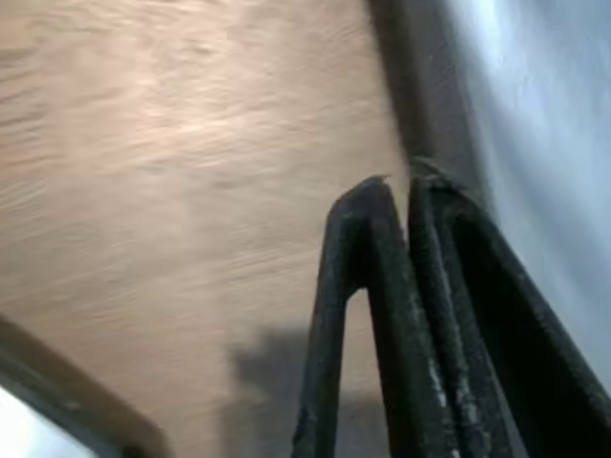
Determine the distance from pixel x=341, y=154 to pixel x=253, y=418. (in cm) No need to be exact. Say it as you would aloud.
twenty-six centimetres

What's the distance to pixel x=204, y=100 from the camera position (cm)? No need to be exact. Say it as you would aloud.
eighty-five centimetres

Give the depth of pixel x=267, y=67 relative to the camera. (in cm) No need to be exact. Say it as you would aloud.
eighty-six centimetres

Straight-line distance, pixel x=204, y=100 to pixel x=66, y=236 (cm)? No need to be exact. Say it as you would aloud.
eighteen centimetres

